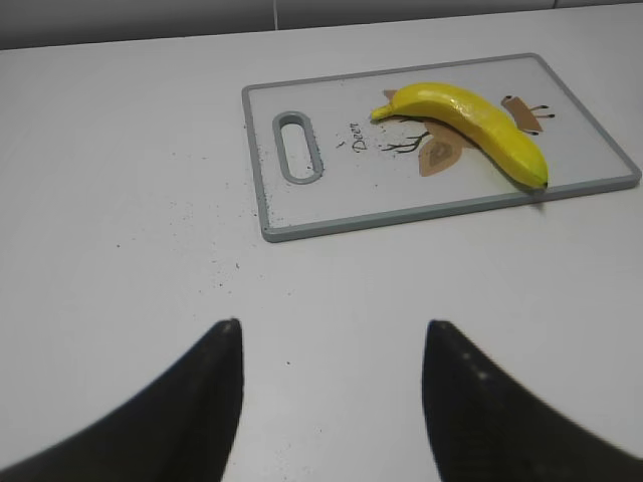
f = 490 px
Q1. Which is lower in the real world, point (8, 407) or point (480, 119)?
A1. point (8, 407)

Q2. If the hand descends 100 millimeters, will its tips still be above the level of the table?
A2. yes

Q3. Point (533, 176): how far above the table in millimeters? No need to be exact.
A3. 30 millimeters

